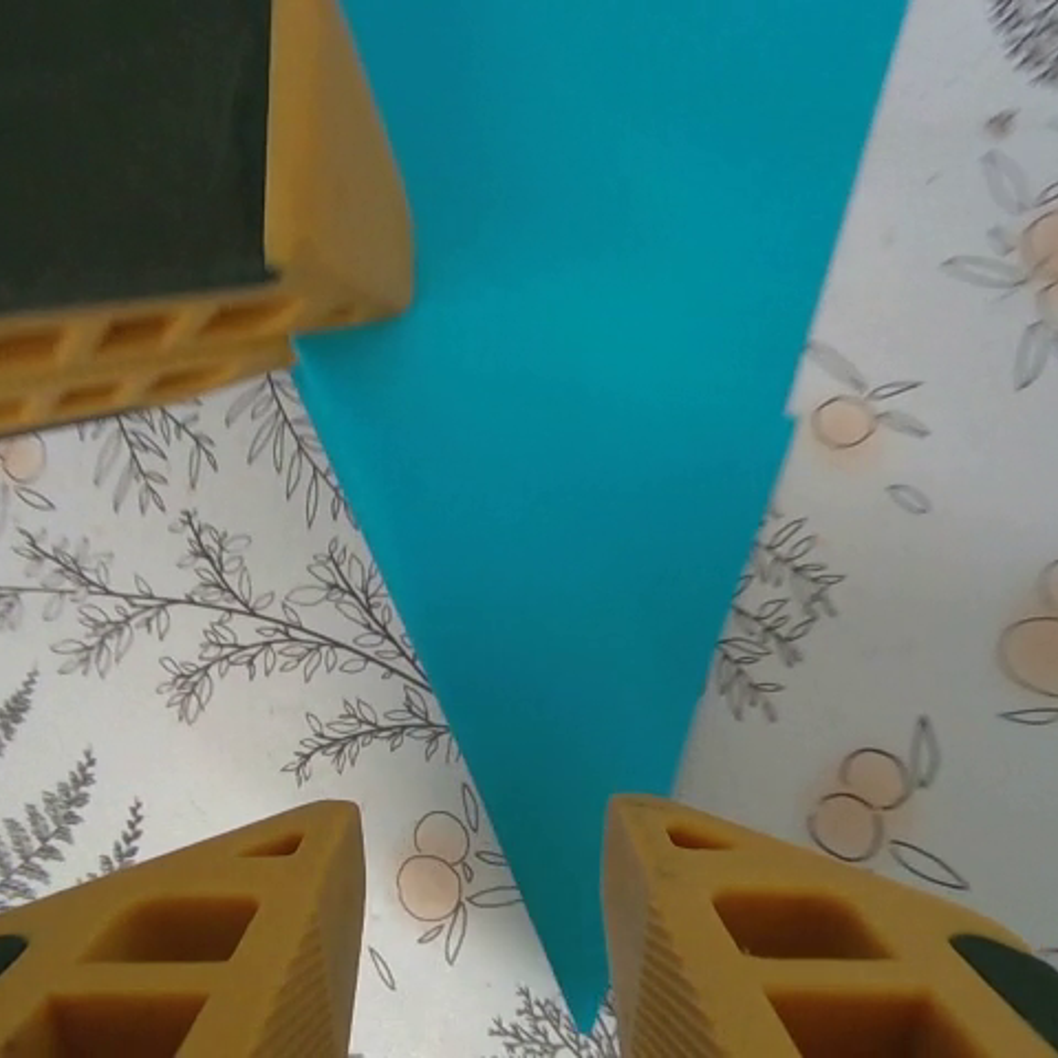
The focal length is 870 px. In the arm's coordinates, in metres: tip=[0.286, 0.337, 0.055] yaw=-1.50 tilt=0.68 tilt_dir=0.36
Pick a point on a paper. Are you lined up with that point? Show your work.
Paper: pixel (609, 375)
Where the gripper would land if lowered straight down: (540, 802)
Error right in the image ≈ 0.013 m
Error up in the image ≈ 0.064 m
Image right, in the arm's axes = (cos(yaw), sin(yaw)) = (cos(-1.50), sin(-1.50)) = (0.071, -0.997)
Image up, in the arm's axes = (-sin(yaw), cos(yaw)) = (0.997, 0.071)
Move = error right × image right + error up × image up = 0.013 × (0.071, -0.997) + 0.064 × (0.997, 0.071) = (0.065, -0.008) m
Goal = tip + move = (0.286, 0.337) + (0.065, -0.008) = (0.351, 0.329) m
Distance to move = √(0.065² + (-0.008)²) = 0.065 m
Lined up (within 0.02 m)? 0.065 ≥ 0.02, so no
